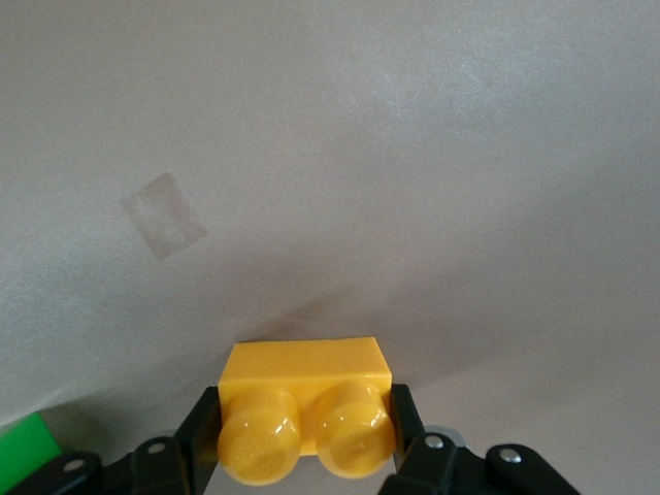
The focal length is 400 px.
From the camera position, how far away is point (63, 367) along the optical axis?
0.546 ft

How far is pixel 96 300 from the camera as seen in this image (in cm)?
16.4

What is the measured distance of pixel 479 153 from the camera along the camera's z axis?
172mm

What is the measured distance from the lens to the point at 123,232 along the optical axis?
0.532 ft

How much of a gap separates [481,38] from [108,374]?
0.212 meters

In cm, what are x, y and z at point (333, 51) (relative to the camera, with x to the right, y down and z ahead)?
(0.0, -8.2, 16.2)

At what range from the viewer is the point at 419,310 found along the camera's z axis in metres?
0.178

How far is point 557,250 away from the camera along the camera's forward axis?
181 mm

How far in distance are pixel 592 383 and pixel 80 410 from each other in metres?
0.233

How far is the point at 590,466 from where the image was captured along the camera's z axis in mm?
195

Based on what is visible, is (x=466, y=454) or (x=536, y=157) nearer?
(x=466, y=454)

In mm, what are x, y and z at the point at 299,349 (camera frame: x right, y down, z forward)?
(-14, 40, 164)

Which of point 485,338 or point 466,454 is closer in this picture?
point 466,454

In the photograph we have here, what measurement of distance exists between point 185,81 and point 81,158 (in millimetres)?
51

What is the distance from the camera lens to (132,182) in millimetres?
160

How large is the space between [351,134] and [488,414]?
0.468 ft

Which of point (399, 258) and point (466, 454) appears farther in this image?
point (399, 258)
